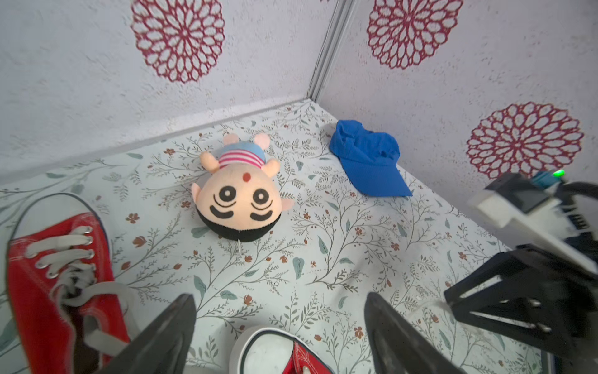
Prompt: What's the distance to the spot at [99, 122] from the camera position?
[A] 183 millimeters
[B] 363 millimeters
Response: [B]

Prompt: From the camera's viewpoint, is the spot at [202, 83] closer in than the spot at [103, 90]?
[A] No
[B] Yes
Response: [A]

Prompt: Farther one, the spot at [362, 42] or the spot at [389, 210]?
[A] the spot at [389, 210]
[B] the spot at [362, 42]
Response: [B]

